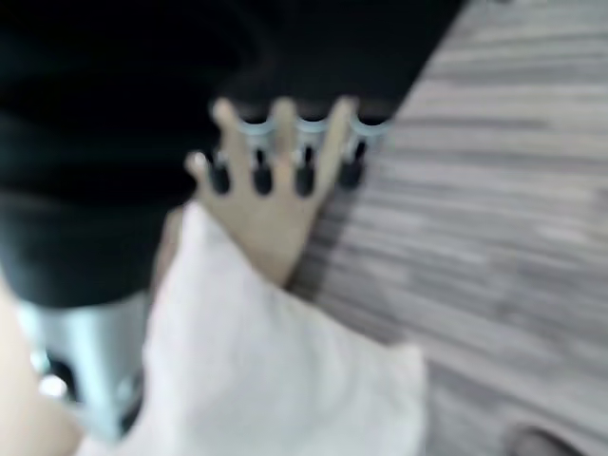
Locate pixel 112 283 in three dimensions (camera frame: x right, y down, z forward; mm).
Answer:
(-47, 11, 79)

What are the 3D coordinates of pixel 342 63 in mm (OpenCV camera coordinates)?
(16, -56, 94)

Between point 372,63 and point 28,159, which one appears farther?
point 372,63

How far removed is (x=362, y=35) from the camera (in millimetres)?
83

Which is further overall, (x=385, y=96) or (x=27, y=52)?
(x=385, y=96)

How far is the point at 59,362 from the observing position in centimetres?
9.0

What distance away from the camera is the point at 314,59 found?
3.58 inches

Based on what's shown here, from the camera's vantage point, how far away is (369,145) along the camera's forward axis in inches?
5.18

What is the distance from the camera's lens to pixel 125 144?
61 mm

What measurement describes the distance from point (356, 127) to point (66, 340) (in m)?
0.120

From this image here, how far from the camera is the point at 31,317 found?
0.258 feet

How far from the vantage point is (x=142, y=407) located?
0.465ft

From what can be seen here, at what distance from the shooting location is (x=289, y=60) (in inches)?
3.47

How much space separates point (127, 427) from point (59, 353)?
2.97 inches

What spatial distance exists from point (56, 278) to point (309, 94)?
89 mm

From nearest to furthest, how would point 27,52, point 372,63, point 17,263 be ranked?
1. point 27,52
2. point 17,263
3. point 372,63
